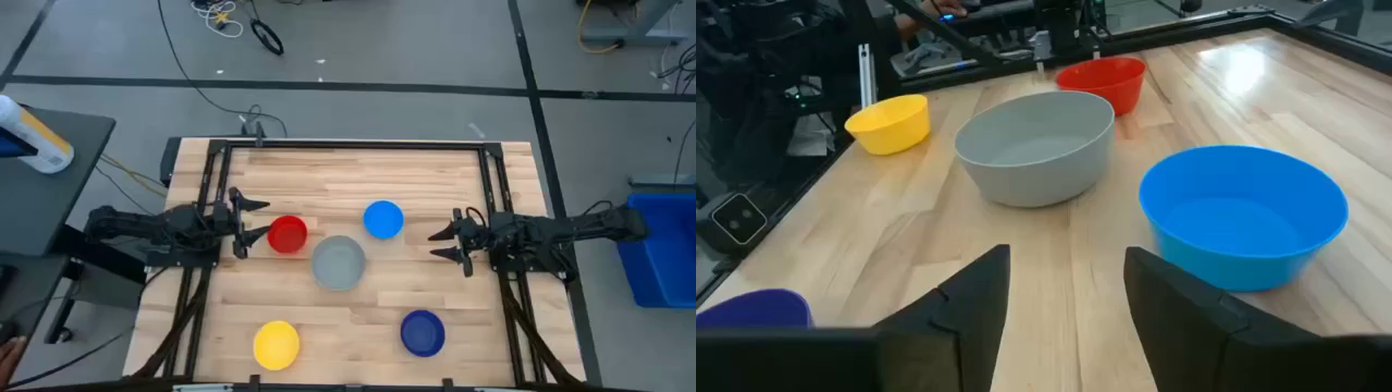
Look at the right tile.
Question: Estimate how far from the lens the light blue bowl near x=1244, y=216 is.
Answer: approx. 10.5 inches

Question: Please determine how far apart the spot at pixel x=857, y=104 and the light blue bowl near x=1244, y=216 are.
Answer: approx. 29.2 inches

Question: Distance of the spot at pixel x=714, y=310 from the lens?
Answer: approx. 9.3 inches

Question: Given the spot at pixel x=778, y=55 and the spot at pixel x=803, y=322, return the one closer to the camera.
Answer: the spot at pixel x=803, y=322

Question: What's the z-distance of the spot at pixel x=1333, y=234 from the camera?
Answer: approx. 7.4 inches

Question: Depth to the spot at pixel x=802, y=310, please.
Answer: approx. 8.9 inches

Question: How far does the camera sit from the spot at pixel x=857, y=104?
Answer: approx. 28.8 inches

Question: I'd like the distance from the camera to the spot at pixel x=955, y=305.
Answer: approx. 2.6 inches

